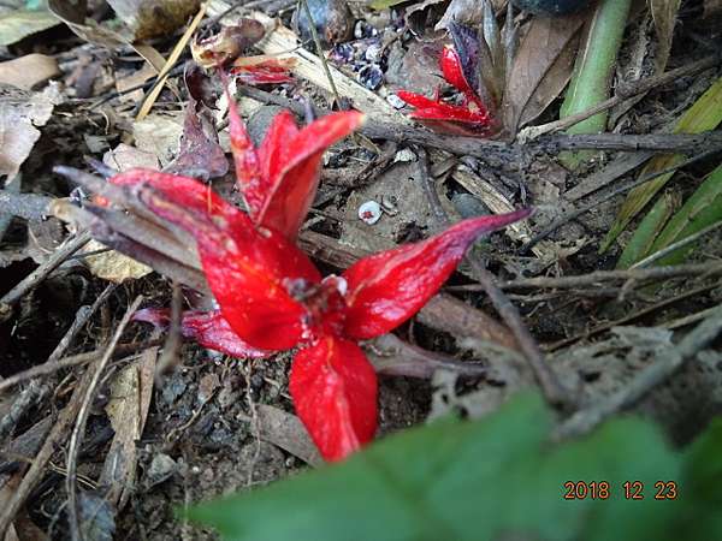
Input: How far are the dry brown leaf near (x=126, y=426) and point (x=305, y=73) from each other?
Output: 11.8 centimetres
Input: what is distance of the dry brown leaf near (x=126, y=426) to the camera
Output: 24.1 centimetres
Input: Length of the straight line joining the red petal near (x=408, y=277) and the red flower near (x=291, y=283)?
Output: 2.5 centimetres
